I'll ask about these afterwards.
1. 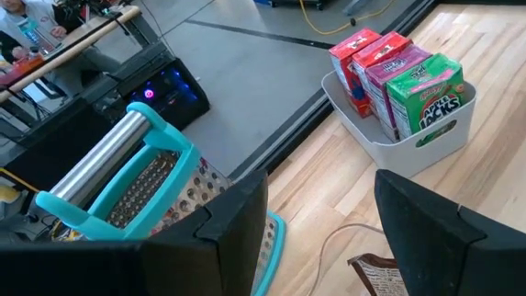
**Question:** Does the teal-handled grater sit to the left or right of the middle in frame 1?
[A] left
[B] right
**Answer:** A

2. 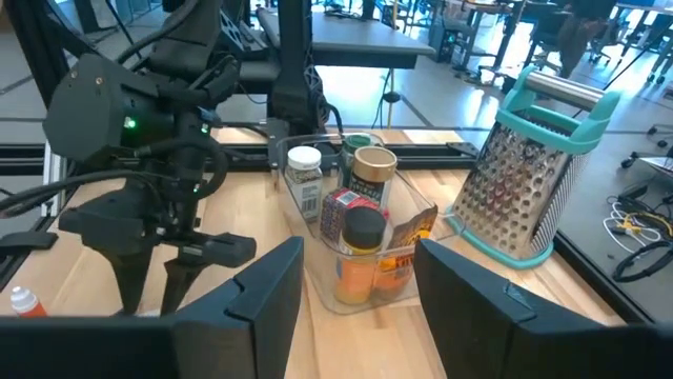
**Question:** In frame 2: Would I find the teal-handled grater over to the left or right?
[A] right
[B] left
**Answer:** A

